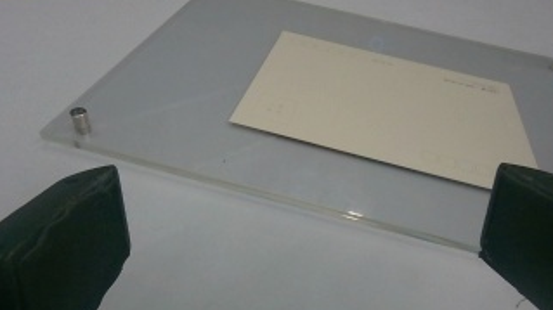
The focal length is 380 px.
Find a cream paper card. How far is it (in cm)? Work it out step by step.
Position in the image: (411, 115)
Edges: (258, 76), (527, 143)
Span in the image = √((527 − 258)² + (143 − 76)²) = 277 px
Real span ≈ 18.2 cm
Distance from the camera = focal length × real span ÷ span in the image = 380 × 18.2 ÷ 277 = 25.0 cm
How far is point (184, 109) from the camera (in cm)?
22.2
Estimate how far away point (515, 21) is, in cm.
40.8
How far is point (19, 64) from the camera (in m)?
0.235
